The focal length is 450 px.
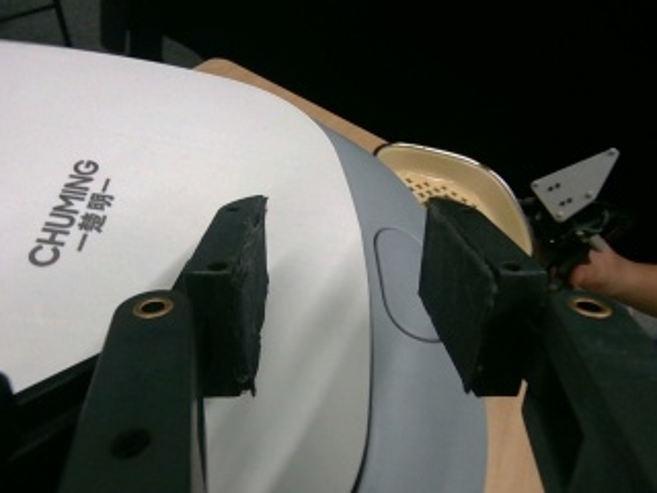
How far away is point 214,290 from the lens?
0.075 meters

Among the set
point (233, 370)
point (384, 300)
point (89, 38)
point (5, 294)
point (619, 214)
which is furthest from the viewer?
point (89, 38)

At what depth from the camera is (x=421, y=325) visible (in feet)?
0.421

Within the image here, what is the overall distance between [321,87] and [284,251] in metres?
1.024

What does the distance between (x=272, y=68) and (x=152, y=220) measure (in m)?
1.140

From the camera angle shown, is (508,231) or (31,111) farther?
(508,231)

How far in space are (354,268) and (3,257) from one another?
91 millimetres

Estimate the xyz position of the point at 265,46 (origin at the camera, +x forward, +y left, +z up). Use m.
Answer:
(1.145, 0.162, 0.518)

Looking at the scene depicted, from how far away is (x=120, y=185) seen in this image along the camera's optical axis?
129 millimetres

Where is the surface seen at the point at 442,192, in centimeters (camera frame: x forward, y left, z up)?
(43.4, -11.0, 5.3)

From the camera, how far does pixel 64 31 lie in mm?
1646

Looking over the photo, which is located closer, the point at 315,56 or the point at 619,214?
the point at 619,214

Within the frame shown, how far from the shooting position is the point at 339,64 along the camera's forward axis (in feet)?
3.335

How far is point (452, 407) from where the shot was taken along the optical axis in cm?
11.5

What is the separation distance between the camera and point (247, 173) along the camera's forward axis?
14.6 cm

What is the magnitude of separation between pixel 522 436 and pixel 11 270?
42.3 centimetres

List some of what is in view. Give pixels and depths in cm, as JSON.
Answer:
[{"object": "white lid", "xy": [87, 206], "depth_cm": 12.1}, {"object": "oval lid button", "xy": [401, 282], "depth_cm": 13.6}]

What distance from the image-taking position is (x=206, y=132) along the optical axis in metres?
0.154
